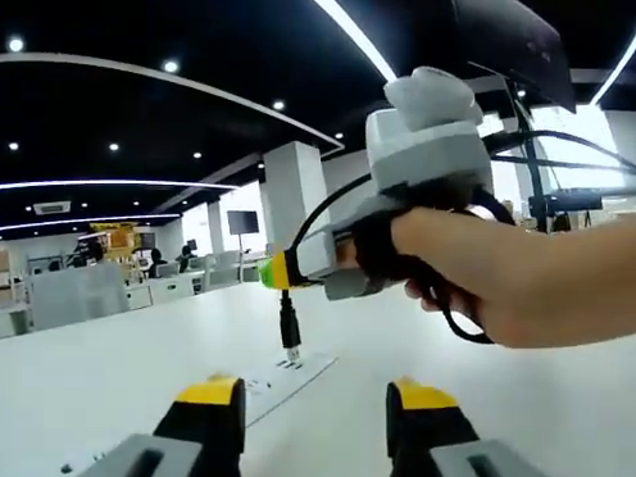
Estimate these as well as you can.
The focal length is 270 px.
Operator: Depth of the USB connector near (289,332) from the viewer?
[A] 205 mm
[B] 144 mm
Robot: A
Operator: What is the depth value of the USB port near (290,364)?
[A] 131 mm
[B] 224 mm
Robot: B
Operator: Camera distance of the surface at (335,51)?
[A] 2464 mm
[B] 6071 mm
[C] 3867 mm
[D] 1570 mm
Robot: A
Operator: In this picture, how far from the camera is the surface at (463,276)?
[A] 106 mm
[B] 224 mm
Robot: A
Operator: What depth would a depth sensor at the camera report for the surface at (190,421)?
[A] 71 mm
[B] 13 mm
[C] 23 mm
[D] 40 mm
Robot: A
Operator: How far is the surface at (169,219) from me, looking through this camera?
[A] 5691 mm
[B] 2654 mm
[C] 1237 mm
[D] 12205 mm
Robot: A
